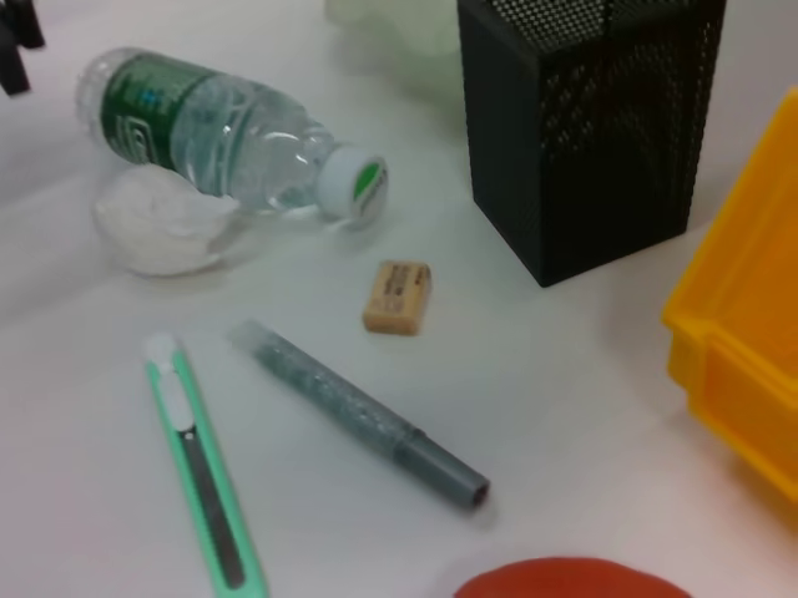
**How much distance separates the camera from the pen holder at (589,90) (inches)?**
Looks like 10.2 in.

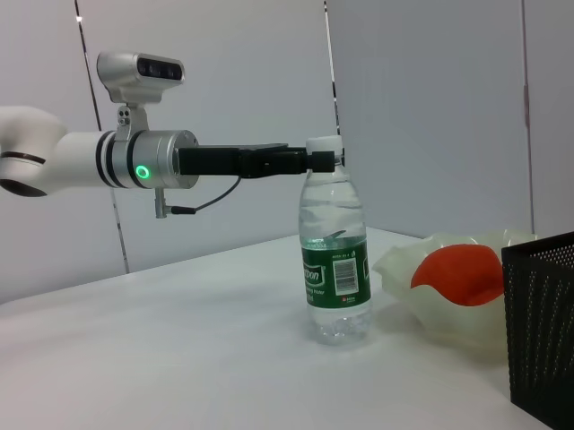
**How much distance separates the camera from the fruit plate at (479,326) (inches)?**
Looks like 16.7 in.

